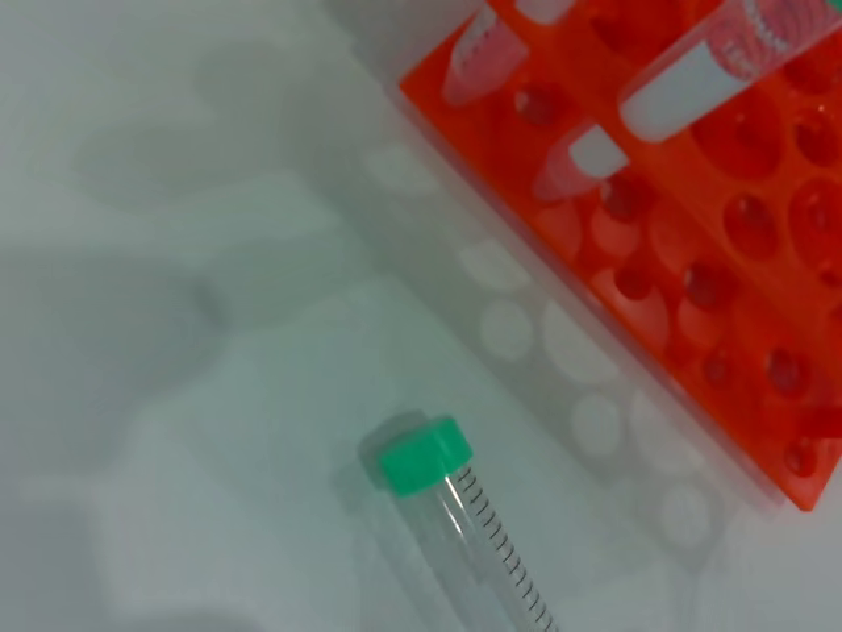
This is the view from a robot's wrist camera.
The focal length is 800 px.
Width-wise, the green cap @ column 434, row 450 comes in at 0.5 inches.
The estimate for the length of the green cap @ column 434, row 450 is 0.8 inches.
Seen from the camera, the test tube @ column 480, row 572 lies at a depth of 7.5 inches.
